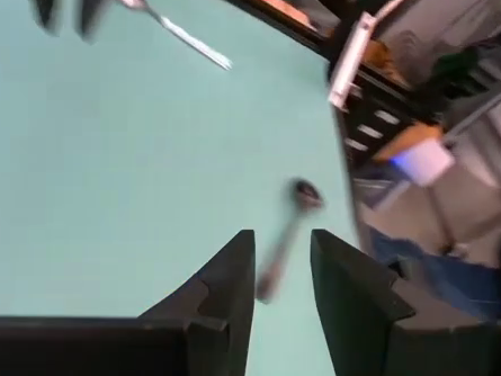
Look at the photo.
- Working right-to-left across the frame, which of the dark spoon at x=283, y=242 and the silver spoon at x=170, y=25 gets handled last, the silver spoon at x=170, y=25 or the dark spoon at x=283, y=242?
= the silver spoon
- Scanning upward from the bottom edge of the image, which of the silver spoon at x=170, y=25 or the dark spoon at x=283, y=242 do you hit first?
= the dark spoon
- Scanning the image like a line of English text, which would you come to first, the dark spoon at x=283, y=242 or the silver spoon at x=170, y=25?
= the silver spoon
